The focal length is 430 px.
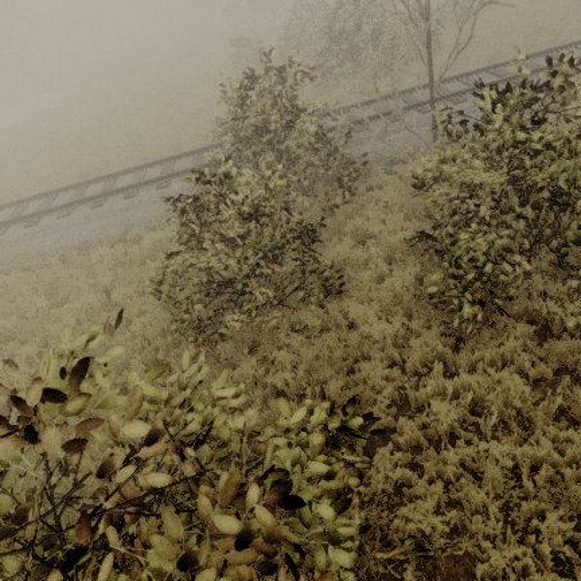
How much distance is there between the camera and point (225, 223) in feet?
20.8

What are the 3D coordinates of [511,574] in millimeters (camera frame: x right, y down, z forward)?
(2071, 2625, 4136)

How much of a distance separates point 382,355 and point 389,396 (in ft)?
2.21

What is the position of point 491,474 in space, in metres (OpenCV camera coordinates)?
(2.22, 2.00, 4.79)

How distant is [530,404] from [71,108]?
32013mm

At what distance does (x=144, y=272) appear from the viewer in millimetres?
9834

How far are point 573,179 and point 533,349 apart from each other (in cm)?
261

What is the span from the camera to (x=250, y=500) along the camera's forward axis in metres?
2.38

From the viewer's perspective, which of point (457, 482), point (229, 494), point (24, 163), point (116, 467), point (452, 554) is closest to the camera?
point (229, 494)

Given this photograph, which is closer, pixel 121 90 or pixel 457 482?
pixel 457 482

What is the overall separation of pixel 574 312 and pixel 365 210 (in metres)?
4.81

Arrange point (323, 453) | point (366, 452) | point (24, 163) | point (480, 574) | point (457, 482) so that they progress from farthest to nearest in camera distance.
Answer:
point (24, 163) > point (366, 452) > point (457, 482) > point (480, 574) > point (323, 453)

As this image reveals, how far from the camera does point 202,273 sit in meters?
6.68

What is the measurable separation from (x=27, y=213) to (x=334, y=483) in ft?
46.8

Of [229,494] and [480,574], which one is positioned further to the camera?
[480,574]

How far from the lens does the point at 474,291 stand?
5.66 metres

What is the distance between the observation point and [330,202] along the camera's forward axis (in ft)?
32.8

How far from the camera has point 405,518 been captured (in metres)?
4.90

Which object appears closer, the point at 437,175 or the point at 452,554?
the point at 452,554

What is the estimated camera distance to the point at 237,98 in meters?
9.09

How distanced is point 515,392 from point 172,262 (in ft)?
16.4

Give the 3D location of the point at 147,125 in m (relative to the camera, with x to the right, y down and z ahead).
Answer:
(-6.51, -7.59, 19.56)

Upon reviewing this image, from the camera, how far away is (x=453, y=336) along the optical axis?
21.6 feet
